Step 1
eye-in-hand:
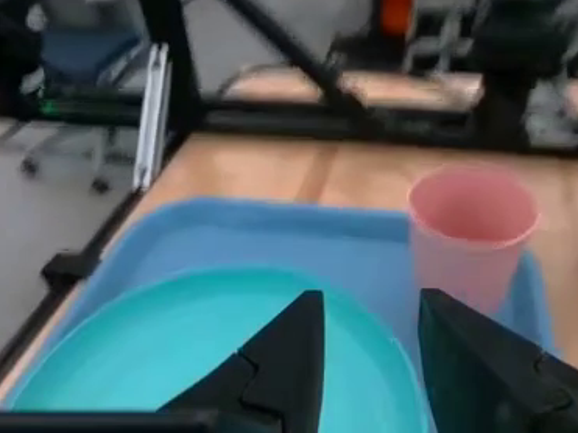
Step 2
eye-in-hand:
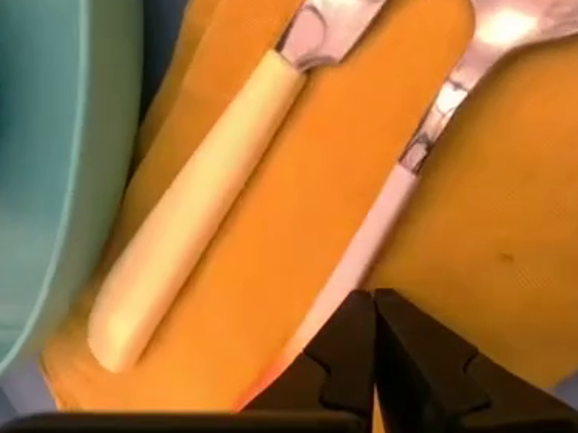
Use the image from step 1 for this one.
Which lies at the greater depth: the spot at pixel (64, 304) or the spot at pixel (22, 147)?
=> the spot at pixel (22, 147)
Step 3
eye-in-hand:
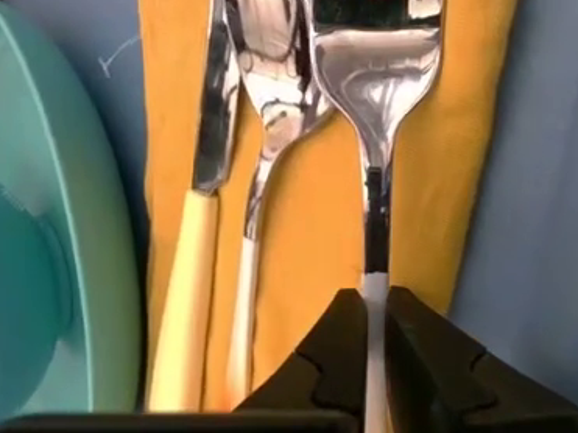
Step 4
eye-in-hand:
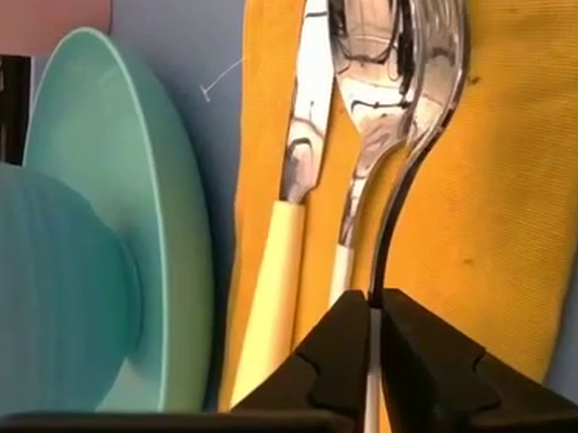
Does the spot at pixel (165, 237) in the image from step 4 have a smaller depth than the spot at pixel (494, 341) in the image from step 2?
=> no
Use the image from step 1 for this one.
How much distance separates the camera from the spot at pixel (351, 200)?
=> approximately 49.6 cm
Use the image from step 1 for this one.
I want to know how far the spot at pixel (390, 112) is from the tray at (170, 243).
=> approximately 28.0 cm
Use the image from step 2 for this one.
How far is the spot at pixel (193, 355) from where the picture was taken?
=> approximately 15.9 cm
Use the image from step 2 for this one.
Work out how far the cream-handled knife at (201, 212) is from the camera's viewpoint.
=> approximately 13.8 cm
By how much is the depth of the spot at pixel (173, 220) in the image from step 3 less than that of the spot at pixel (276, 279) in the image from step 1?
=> 20.9 cm
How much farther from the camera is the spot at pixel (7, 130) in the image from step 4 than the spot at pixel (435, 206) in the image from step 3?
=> 40.5 cm
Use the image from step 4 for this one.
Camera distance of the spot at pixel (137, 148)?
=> approximately 26.5 cm
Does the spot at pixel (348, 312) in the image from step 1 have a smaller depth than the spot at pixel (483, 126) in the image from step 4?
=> no
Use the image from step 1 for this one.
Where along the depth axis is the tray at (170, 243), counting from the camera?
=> approximately 47.3 cm
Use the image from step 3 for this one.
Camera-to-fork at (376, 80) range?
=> approximately 10.5 cm
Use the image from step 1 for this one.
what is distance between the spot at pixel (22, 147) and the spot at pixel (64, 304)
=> approximately 203.0 cm
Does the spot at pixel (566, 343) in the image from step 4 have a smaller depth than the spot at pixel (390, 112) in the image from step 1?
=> yes
